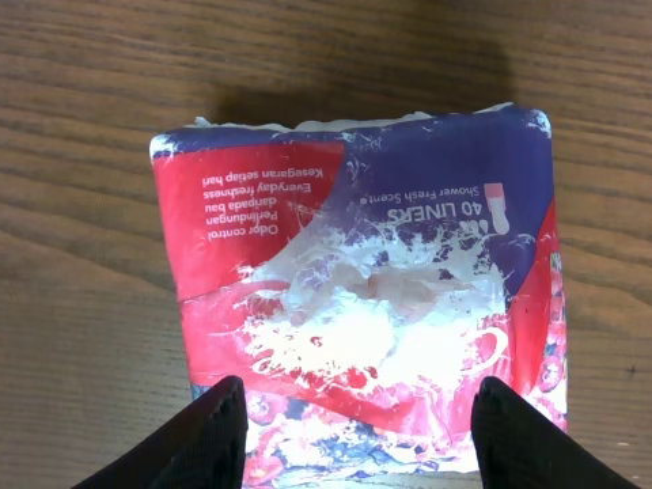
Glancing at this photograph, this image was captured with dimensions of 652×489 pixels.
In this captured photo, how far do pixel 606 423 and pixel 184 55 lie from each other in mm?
252

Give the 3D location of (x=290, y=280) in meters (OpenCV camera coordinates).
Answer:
(-0.011, 0.011, 0.134)

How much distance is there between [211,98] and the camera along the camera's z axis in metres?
0.193

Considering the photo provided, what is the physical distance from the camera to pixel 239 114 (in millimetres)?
193

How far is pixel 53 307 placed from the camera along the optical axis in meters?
0.202

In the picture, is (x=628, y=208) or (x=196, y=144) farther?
(x=628, y=208)

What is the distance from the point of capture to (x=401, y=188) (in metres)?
0.133

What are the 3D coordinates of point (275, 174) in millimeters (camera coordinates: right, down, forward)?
(-15, -21, 136)

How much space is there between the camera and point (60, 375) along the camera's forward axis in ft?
0.669

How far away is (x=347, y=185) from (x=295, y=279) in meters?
0.032

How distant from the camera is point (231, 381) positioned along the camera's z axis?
3.56 inches

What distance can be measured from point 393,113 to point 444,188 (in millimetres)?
70

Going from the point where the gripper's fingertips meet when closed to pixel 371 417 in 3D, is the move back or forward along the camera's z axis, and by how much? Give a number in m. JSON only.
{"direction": "forward", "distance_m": 0.045}

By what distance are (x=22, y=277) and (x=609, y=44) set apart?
27.7 cm

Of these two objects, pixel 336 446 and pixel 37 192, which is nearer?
pixel 336 446

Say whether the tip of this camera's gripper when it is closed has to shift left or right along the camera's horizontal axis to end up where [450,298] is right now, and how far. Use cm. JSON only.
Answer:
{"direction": "right", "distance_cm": 3.2}

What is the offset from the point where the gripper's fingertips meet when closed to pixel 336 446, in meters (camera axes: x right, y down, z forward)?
(-0.003, 0.031, 0.048)

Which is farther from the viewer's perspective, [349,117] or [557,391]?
[349,117]

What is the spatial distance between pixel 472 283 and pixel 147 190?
14.2cm

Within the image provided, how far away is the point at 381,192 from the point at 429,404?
0.226 ft

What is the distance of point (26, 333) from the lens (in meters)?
0.203

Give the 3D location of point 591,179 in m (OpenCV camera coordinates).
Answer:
(0.119, -0.029, 0.188)

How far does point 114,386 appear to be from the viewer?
203mm

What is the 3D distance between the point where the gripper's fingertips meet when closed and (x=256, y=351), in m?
0.051

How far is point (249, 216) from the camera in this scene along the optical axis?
0.136m
